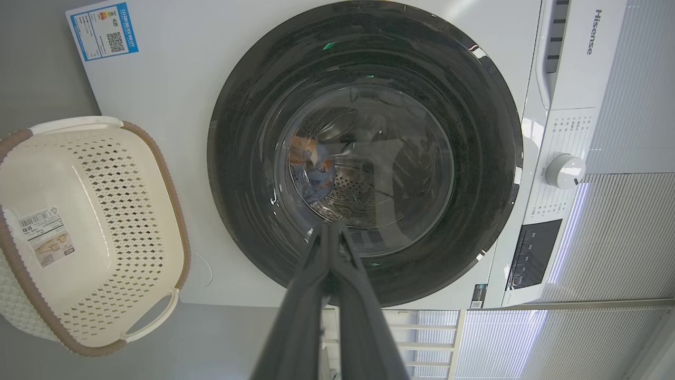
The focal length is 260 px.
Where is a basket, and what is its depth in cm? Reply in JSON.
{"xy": [95, 255], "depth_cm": 41.0}
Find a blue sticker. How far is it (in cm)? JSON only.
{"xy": [104, 29], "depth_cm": 36.5}
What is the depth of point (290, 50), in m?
0.32
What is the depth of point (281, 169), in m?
0.46
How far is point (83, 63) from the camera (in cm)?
38.8
